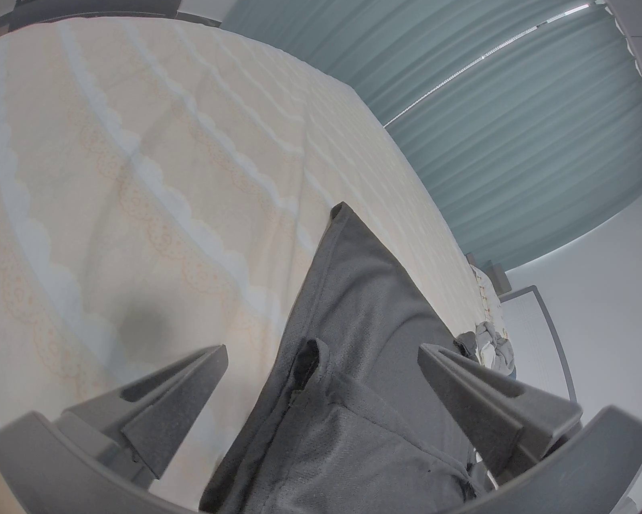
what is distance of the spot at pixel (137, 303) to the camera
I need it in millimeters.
78 mm
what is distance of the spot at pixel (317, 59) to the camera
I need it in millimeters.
1132 mm
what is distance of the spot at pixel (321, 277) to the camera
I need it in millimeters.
173 mm
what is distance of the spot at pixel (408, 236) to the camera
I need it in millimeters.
413 mm
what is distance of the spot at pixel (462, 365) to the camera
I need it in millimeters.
67 mm
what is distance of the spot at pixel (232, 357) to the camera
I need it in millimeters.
103 mm
